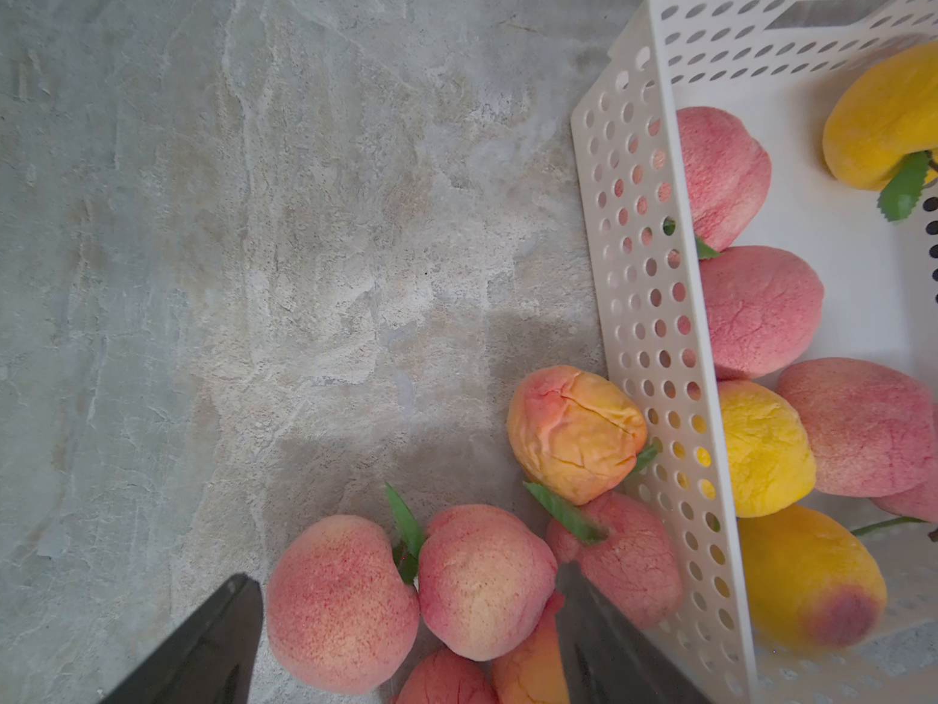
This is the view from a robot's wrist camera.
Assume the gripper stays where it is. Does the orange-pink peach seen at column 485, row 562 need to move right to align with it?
nope

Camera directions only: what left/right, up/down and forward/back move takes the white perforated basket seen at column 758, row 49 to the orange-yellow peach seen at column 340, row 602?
22.6 cm left, then 25.9 cm down, then 6.0 cm back

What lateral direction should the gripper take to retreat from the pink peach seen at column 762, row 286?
left

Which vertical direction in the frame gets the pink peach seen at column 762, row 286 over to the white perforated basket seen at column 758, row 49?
up

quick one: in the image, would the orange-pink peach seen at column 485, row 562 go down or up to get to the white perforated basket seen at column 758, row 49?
up

